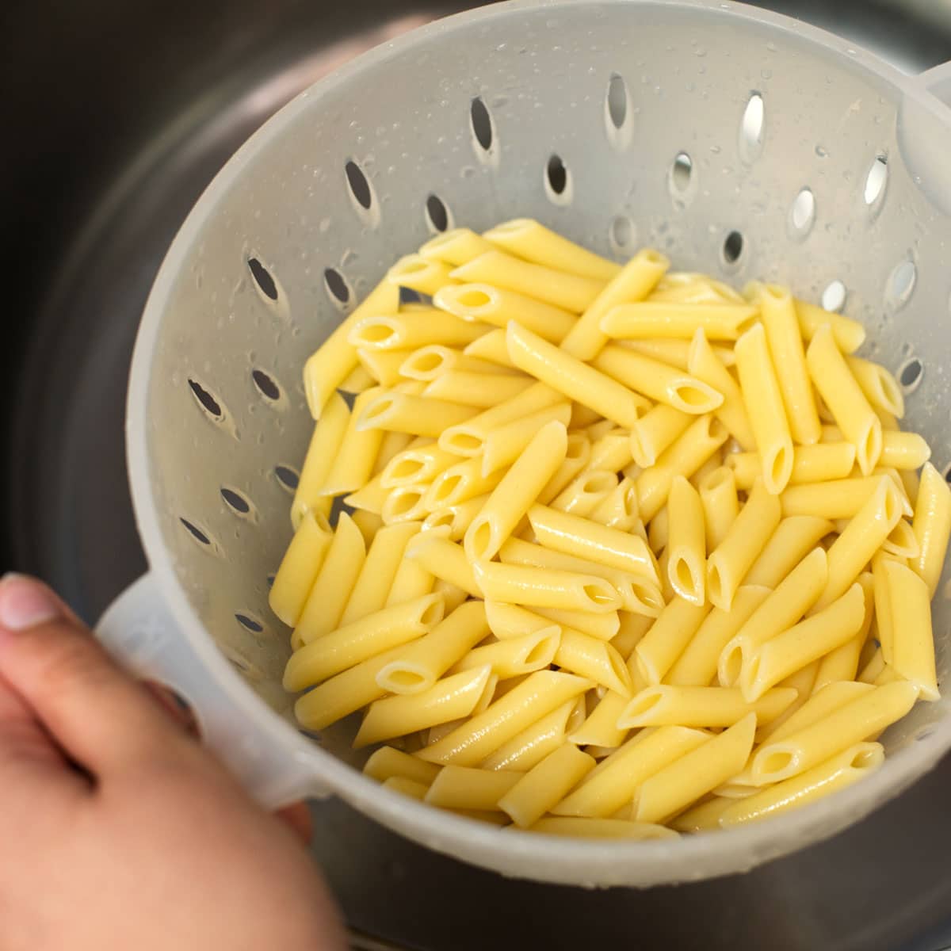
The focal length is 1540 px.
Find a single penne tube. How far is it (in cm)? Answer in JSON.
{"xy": [700, 707], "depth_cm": 40.4}
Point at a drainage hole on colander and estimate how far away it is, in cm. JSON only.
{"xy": [751, 128], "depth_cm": 45.8}
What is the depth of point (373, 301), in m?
0.464
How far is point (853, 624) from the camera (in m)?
0.416
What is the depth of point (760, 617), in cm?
41.4
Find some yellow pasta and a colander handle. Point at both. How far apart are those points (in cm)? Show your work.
Yellow pasta: pixel (765, 407), depth ≈ 43.8 cm
Colander handle: pixel (208, 696), depth ≈ 35.5 cm
Offset across the image ≈ 16.0 cm
Depth offset = 43.8 − 35.5 = 8.3 cm
Total distance = √(offset across the image² + depth offset²) = √(16.0² + 8.3²) = 18.0 cm
